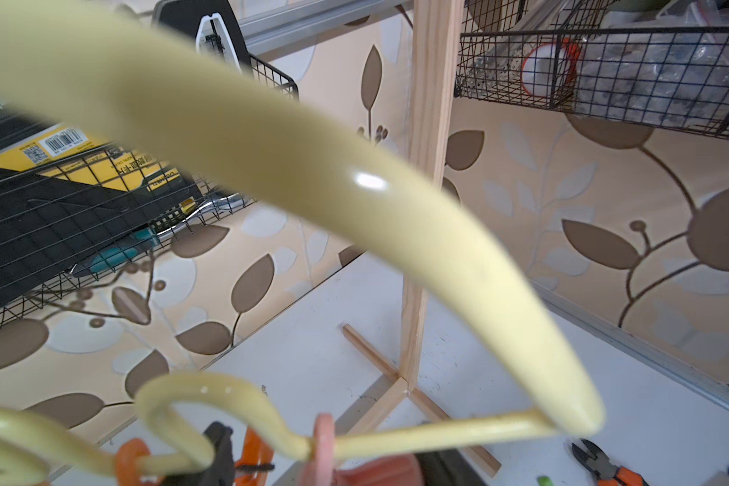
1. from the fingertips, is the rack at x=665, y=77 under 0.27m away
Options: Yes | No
No
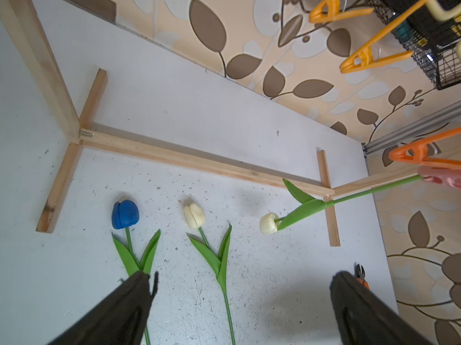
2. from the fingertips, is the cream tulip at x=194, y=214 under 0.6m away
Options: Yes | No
Yes
